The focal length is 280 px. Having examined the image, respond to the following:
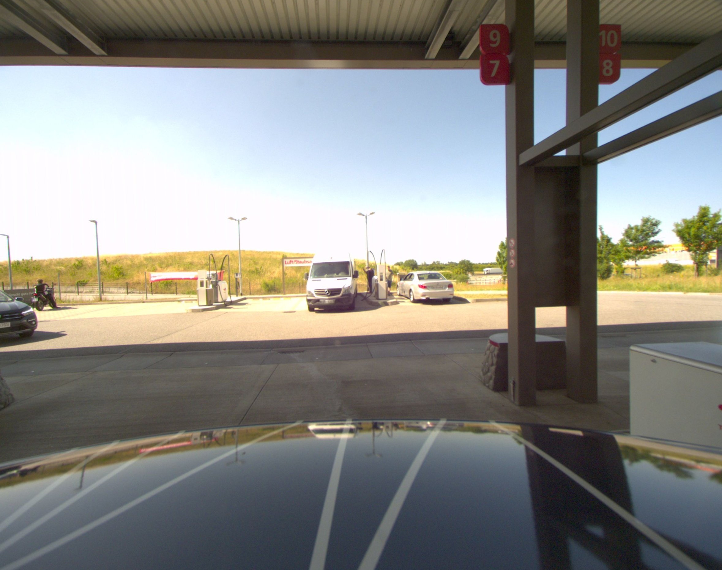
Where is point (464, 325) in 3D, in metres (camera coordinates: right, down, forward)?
(3.09, 1.21, 8.58)

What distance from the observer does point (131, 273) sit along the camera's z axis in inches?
1543

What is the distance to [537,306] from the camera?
301cm

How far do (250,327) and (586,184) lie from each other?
8885mm

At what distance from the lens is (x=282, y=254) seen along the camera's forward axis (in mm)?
62644

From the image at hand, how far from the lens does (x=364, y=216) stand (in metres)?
17.9

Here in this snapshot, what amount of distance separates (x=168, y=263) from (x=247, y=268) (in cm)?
1381

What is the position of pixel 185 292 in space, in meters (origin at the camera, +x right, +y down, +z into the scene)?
(-21.13, 0.89, 32.60)

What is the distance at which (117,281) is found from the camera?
120 ft

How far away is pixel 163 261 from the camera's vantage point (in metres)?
44.9

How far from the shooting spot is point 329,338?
721 centimetres

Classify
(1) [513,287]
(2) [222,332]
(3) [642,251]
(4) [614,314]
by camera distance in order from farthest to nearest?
(3) [642,251]
(4) [614,314]
(2) [222,332]
(1) [513,287]

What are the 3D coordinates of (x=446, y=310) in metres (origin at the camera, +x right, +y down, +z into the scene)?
(3.41, 1.04, 11.41)

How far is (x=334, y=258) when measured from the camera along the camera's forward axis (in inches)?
487

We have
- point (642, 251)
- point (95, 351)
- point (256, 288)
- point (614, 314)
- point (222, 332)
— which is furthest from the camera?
point (256, 288)

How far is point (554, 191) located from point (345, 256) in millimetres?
9810

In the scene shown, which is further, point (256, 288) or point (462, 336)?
point (256, 288)

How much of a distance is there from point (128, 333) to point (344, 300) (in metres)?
7.10

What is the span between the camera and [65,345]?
23.2 feet

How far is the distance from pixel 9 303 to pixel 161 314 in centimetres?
474

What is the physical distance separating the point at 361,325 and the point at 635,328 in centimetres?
724

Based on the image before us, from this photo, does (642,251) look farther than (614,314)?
Yes

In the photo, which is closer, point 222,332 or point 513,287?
point 513,287
